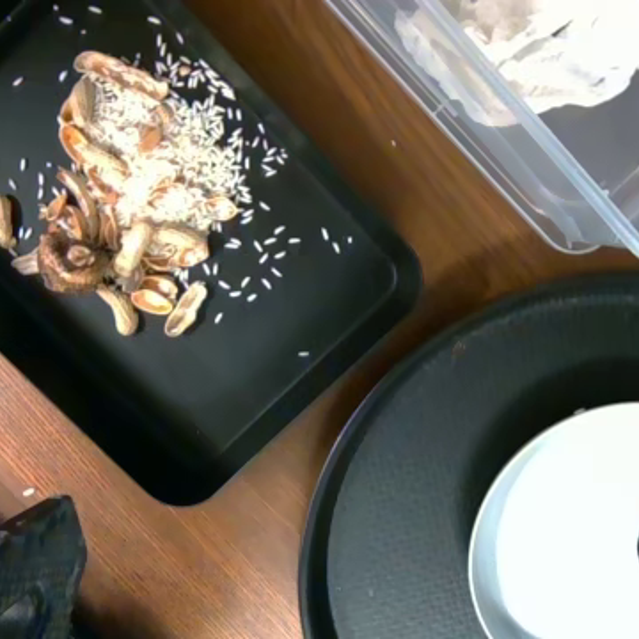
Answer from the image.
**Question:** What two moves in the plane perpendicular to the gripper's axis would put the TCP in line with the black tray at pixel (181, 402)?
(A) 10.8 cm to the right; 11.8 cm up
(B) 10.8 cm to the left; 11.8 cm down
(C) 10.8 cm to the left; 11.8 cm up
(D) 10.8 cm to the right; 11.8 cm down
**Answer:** B

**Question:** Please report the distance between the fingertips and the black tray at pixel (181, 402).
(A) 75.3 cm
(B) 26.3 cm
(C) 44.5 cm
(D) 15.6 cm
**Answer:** B

